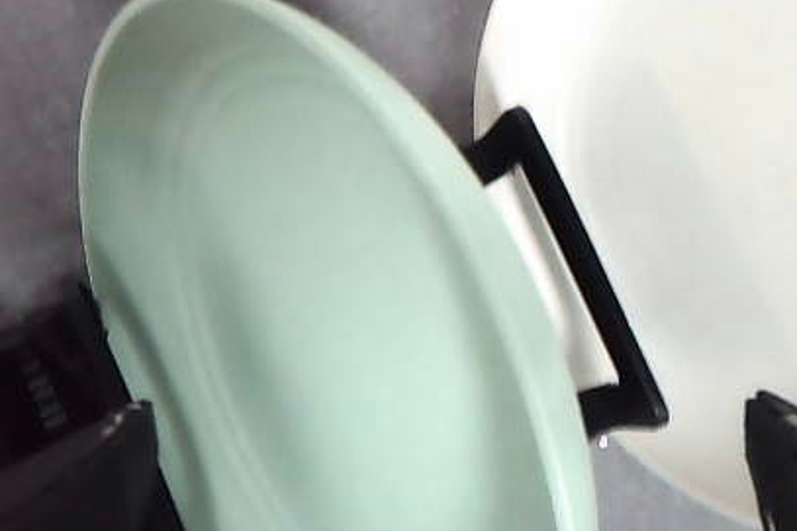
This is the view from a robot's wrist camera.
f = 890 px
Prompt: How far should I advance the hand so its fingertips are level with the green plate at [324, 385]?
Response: 0.102 meters

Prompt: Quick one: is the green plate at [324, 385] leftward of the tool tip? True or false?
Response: True

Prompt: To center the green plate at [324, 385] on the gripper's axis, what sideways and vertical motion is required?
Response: Left: 0.036 meters; down: 0.051 meters

